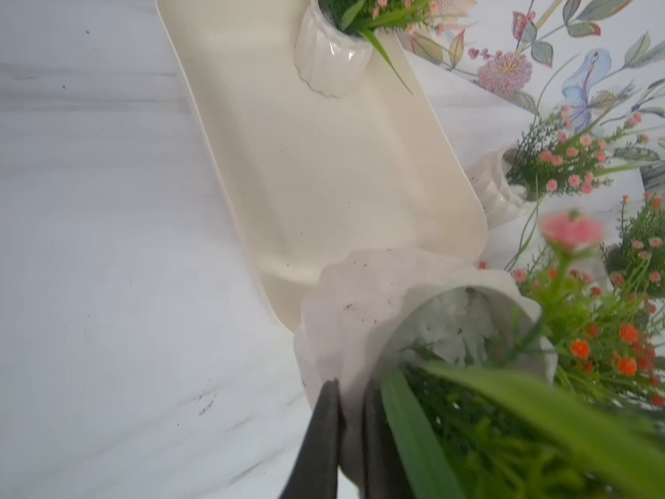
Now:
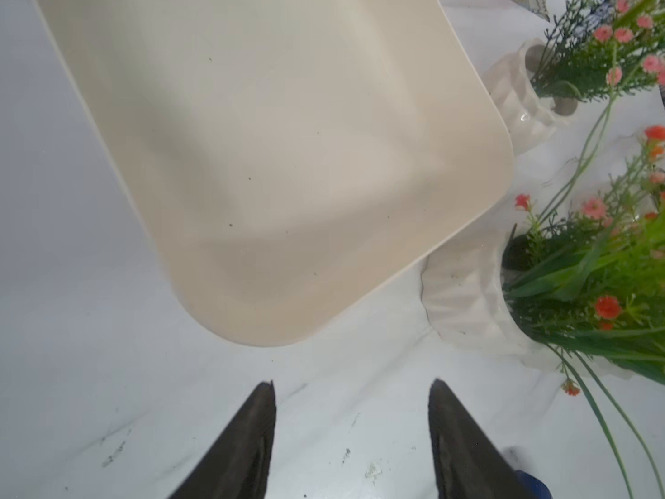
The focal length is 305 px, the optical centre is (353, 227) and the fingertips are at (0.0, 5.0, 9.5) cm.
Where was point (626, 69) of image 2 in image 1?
[562, 180]
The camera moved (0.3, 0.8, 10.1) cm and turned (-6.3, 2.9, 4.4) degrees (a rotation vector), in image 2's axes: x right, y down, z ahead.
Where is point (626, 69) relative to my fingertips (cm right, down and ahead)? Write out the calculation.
In image 1: (562, 180)
Lens distortion: small
Without the rotation = (562, 180) rotated by (6.3, -2.9, -4.4) degrees = (540, 132)
Shift in x = 540 − 626 = -86 px
Pixels from centre = 540 − 353 = 187 px
Depth = (focal length × move right − pixels from centre × move ahead) ÷ shift = (305 × 0.3 − 187 × 10.1) ÷ (-86) = (91.5 − 1888.7) ÷ (-86) = -1797.2 ÷ (-86) = 20.9 cm
Right of the camera ≈ 18.8 cm
Down from the camera ≈ -10.1 cm
From the fingertips = (right, down, depth) − fingertips = (18.8, -10.1, 20.9) − (0.0, 5.0, 9.5) = (18.8, -15.1, 11.4) cm
Between the fingers? no
